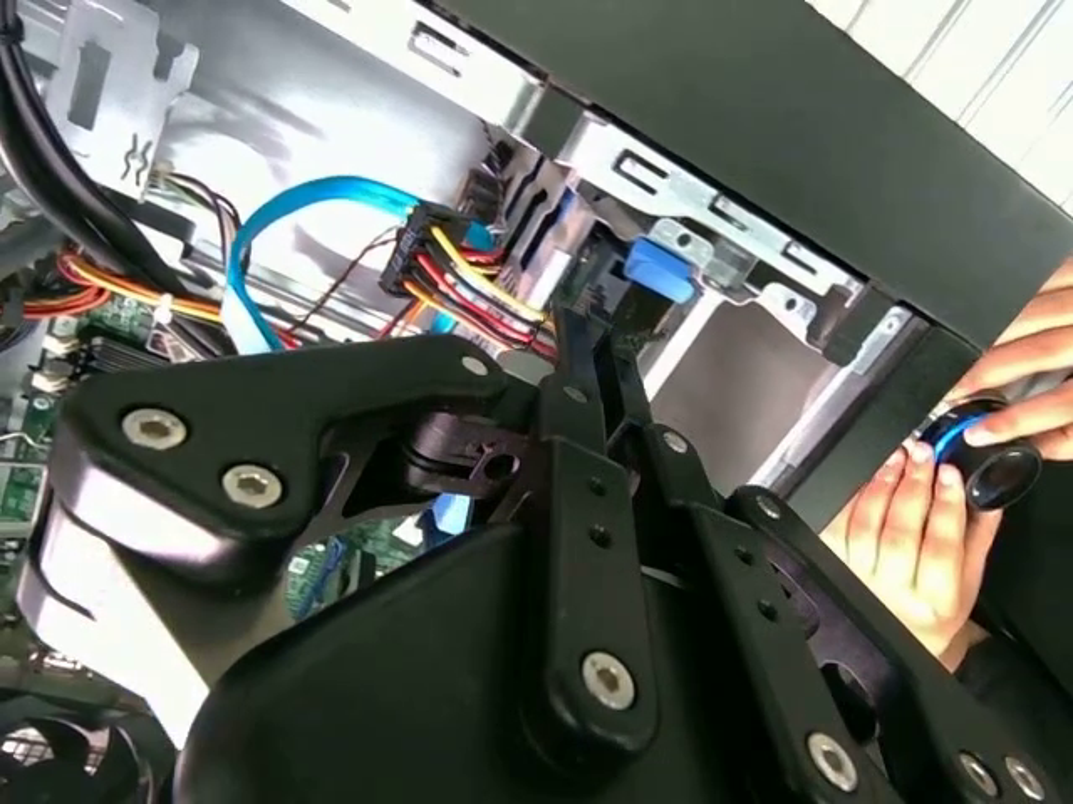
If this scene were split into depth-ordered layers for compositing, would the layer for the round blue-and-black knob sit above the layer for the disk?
no
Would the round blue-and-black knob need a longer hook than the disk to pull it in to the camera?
yes
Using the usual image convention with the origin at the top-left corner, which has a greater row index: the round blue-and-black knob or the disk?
the round blue-and-black knob
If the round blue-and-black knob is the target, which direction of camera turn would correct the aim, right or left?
right
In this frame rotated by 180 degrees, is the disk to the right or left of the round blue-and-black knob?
right
